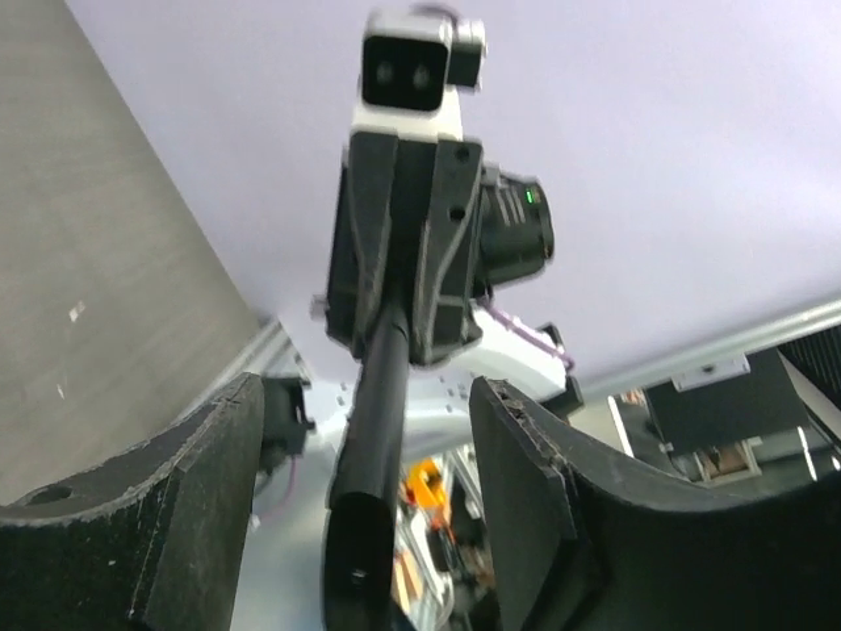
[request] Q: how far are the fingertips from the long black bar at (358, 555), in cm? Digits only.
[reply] 5.0
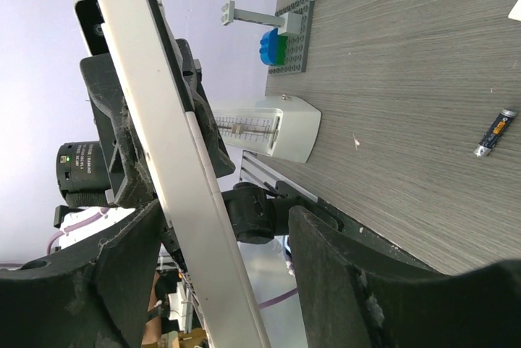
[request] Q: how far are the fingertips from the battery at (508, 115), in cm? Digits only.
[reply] 25.2
